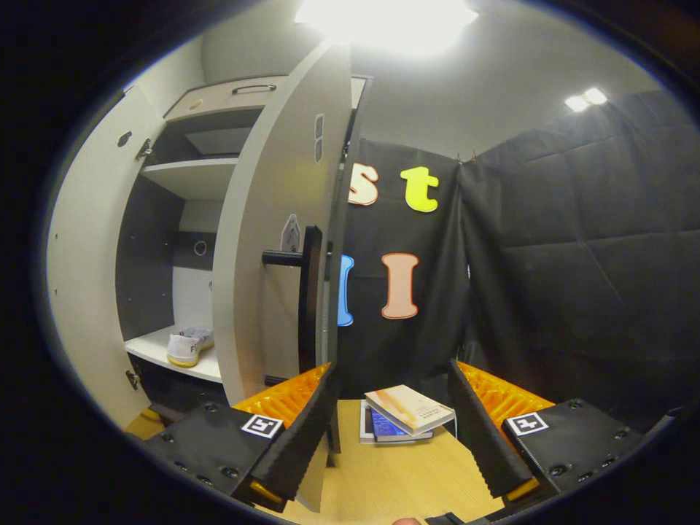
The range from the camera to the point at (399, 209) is 39 inches.
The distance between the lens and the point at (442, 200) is 41 inches.
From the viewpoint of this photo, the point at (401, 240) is 39 inches away.
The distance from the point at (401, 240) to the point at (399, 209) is 6 inches.
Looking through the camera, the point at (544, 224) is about 20 inches away.
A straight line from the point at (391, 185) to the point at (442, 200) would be 11 inches long.
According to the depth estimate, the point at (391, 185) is 40 inches from the camera.
